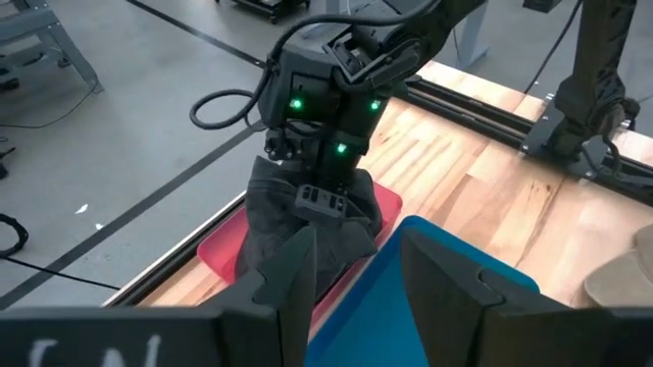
left or right the hat near (275, 220): left
range to the hat near (275, 220) (metres): 0.416
